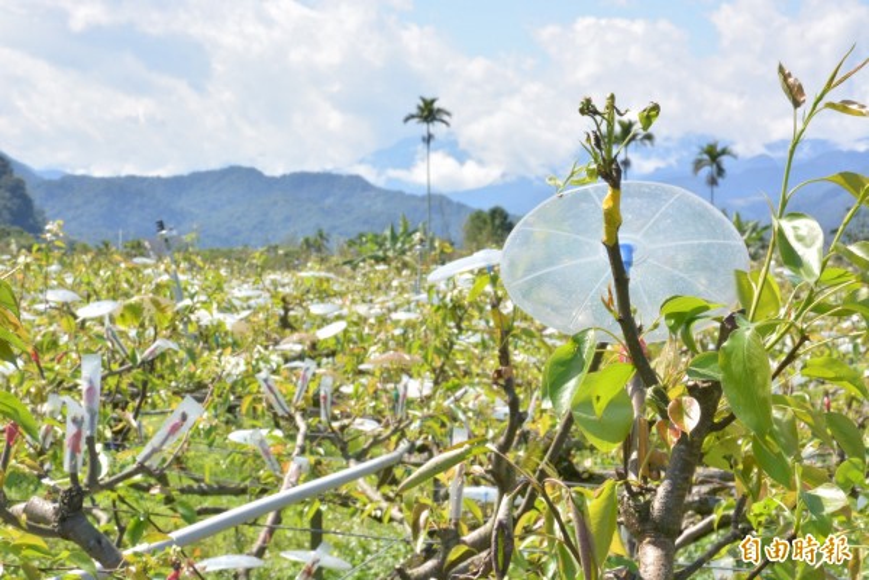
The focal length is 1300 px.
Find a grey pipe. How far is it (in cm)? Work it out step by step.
Position in the image: (273, 503)
Edges: (125, 553), (412, 445)
Apparent size = sqrt((412 - 125)**2 + (553 - 445)**2) = 307 px
Real size ~ 88.5 cm
Distance from the camera = focal length * real size / apparent size = 1300 * 88.5 / 307 = 374.8 cm
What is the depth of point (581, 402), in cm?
274.7
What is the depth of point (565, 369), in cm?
270.8
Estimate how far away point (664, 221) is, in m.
3.31
